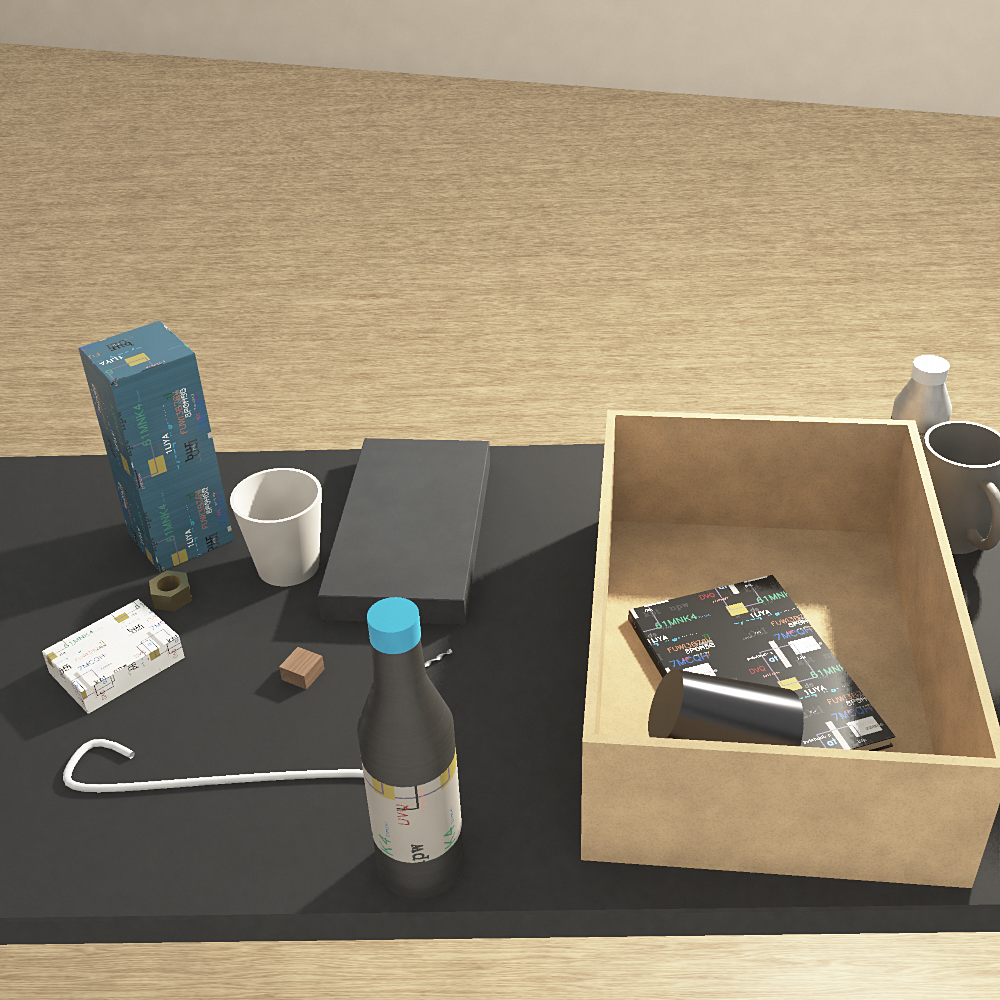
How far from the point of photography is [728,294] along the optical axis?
2905mm

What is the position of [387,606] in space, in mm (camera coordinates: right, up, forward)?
(-65, -62, 725)

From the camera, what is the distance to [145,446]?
1.041m

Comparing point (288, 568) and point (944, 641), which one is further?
point (288, 568)

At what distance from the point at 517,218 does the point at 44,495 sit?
2.238 m

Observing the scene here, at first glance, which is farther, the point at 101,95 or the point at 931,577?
the point at 101,95

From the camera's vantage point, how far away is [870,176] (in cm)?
341.2

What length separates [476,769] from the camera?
36.36 inches

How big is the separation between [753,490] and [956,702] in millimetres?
304

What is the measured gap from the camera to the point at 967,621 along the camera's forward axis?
86.0 centimetres

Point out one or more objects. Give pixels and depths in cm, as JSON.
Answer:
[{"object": "mug", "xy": [966, 484], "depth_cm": 105.5}, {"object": "block", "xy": [302, 668], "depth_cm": 99.2}]

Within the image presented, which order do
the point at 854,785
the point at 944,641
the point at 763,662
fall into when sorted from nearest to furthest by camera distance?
1. the point at 854,785
2. the point at 944,641
3. the point at 763,662

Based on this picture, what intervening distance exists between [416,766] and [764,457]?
1.567 ft

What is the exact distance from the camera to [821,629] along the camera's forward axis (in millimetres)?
1026

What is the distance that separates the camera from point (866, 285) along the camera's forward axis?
2918 mm

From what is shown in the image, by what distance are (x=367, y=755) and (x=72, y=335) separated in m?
2.330

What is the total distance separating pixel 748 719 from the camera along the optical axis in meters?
0.835

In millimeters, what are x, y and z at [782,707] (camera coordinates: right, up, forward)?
(192, -141, 846)
